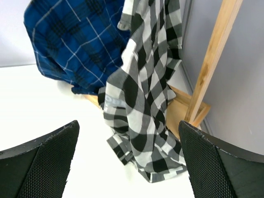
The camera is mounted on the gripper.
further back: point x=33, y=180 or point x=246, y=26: point x=246, y=26
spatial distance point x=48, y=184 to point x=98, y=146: 46.6 cm
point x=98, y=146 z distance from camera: 54.2 cm
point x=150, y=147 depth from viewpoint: 31.4 cm
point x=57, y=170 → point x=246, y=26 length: 47.6 cm
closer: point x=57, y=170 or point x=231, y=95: point x=57, y=170
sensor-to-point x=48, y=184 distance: 9.2 cm
